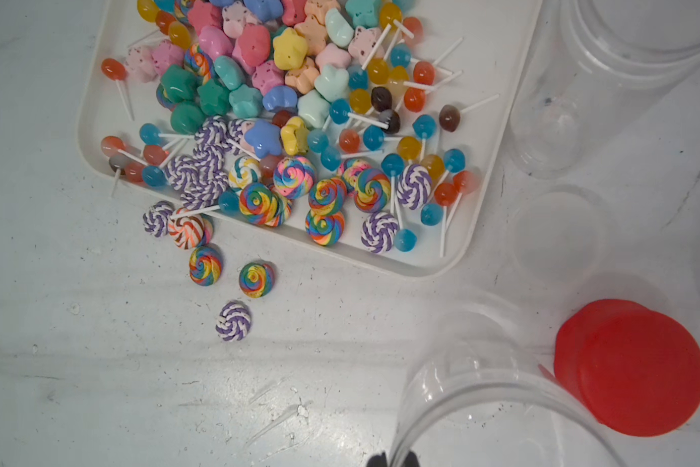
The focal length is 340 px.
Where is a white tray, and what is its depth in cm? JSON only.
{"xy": [488, 11], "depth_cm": 22.5}
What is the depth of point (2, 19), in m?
0.287
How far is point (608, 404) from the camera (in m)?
0.185
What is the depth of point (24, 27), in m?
0.283
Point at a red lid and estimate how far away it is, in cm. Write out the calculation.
Pixel: (629, 362)
Endpoints: (589, 409), (676, 321)
Apparent span = √((676 - 589)² + (409 - 321)²) = 124 px
Actual span ≈ 6.4 cm
Distance from the camera = focal length · actual span / apparent span = 340 · 6.4 / 124 = 17.5 cm
